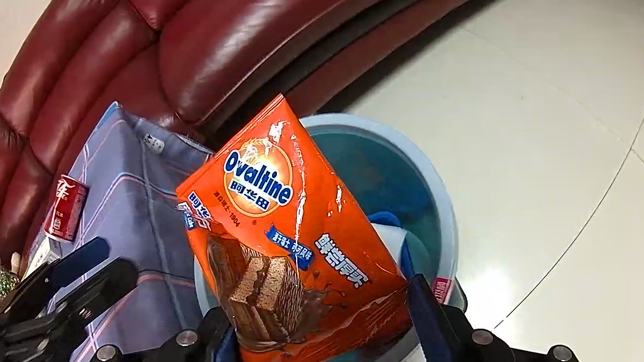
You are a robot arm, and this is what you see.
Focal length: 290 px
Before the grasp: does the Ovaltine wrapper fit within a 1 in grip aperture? Nope.
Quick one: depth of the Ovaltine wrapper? 4.1 in.
